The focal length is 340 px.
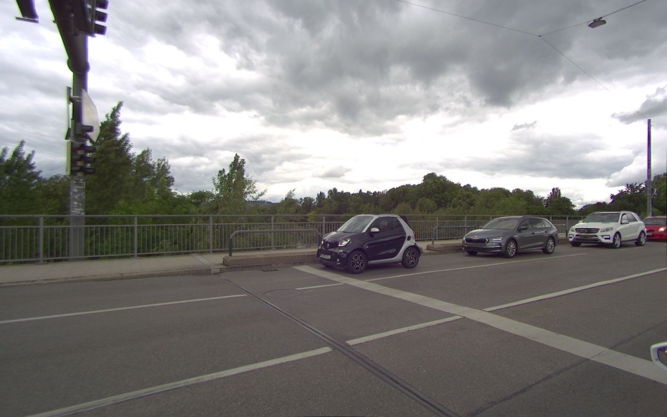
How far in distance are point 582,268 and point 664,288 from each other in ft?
7.21

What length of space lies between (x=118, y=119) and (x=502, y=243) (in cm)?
2171

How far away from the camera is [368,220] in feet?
30.8

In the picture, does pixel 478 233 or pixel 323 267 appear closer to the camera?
pixel 323 267

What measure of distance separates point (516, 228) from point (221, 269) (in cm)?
1050

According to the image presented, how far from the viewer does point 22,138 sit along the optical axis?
2456cm

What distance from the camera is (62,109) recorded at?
359 inches

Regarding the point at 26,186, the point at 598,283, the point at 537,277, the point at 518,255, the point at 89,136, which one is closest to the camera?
the point at 598,283

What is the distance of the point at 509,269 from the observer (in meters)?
9.17

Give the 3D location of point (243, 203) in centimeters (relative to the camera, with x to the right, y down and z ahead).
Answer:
(-474, -39, 1751)

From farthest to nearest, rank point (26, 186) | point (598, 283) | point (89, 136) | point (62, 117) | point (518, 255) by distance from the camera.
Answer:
point (26, 186) > point (518, 255) > point (89, 136) > point (62, 117) > point (598, 283)

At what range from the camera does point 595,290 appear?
21.4ft

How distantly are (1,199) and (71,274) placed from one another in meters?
23.9

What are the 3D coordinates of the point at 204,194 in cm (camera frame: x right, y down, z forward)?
(-767, -95, 2000)

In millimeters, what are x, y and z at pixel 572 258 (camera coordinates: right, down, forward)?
(7971, 1520, 11520)

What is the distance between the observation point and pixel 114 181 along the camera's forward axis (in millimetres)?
19794

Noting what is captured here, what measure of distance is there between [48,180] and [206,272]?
4192 cm

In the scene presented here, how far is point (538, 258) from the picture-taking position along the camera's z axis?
11.2m

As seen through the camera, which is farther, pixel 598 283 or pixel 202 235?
pixel 202 235

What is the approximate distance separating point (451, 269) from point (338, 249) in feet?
10.0

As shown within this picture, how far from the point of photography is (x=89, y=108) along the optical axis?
10818 mm

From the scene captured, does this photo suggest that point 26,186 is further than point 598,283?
Yes

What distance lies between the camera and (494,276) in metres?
8.10
